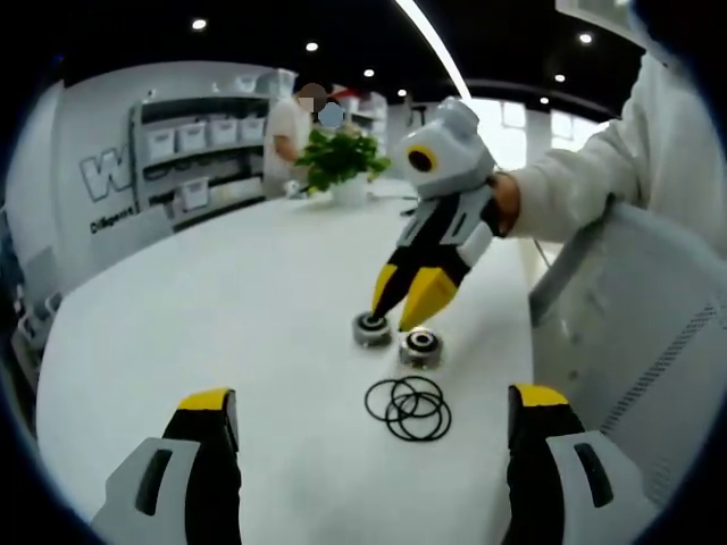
### Please report the distance between the lens and the plant @ (x=341, y=158). Reply in plain English.
The depth of the plant @ (x=341, y=158) is 0.77 m.

### is the surface at (x=367, y=281) behind the surface at (x=234, y=143) depth-wise
No

### Depth comparison between the surface at (x=550, y=401) and the surface at (x=521, y=110): which is farther? Reply in plain English.
For the surface at (x=550, y=401) versus the surface at (x=521, y=110), the deeper object is the surface at (x=521, y=110).

### Measure the straight-line distance from the surface at (x=459, y=112) to the plant @ (x=341, y=158). Reply in plain English.
A string stretched from the surface at (x=459, y=112) to the plant @ (x=341, y=158) would measure 0.70 m.

### When you look at this photo, can you tell me which of the two, the surface at (x=514, y=158) or the surface at (x=459, y=112), is positioned farther away from the camera that took it? Reply in plain English.
Comparing the surface at (x=459, y=112) and the surface at (x=514, y=158), the more distant object is the surface at (x=514, y=158).

### Please tell me the depth of the surface at (x=502, y=117) as seen from the camera. Reply in plain English.
The range from the camera to the surface at (x=502, y=117) is 3.53 m.

